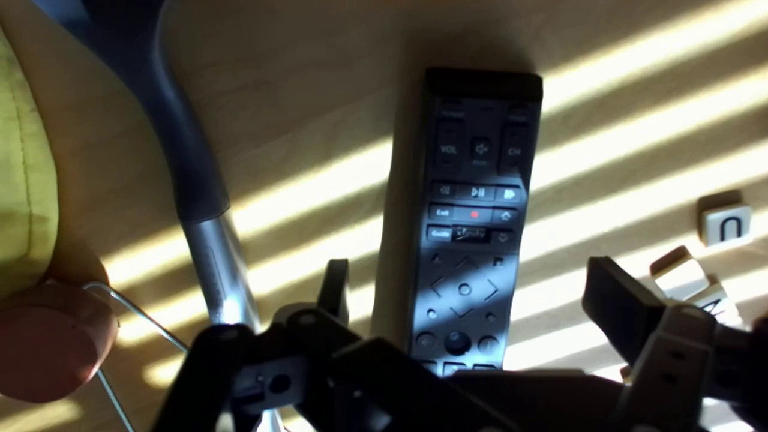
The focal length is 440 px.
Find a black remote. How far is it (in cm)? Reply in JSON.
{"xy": [483, 104], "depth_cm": 16.1}
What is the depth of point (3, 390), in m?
0.208
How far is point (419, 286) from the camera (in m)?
0.189
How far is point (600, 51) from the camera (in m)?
0.170
